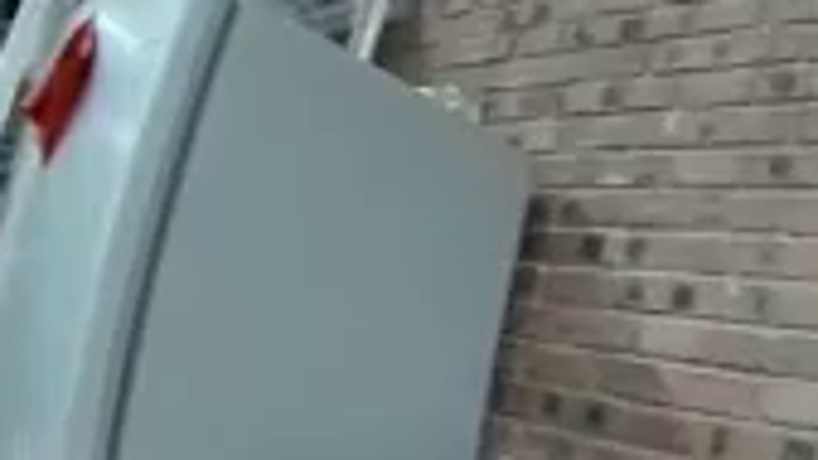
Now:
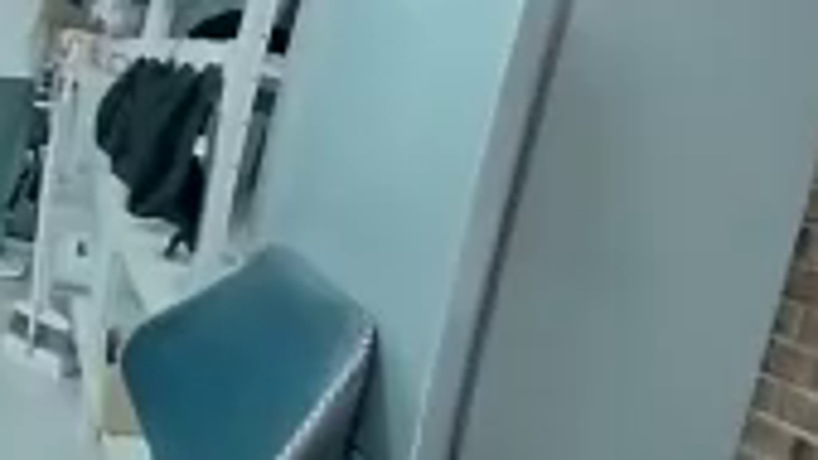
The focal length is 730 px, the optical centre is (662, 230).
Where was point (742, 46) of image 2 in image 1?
[358, 354]
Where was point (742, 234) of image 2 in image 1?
out of view
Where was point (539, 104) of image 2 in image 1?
[114, 456]
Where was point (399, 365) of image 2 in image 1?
out of view
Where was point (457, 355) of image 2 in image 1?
out of view
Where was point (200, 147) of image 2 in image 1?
out of view
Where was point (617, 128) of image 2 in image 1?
out of view
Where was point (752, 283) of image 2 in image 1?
out of view
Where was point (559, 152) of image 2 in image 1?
out of view
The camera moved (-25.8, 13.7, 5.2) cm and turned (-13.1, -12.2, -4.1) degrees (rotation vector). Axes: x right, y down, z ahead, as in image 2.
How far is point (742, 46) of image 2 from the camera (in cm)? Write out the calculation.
Same point in image 1: (358, 354)
Lens distortion: too large to triangulate
Estimated depth: about 78.9 cm
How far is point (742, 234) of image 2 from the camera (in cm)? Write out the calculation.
Same point in image 1: out of view, so can't triangulate
Estimated depth: about 87.2 cm
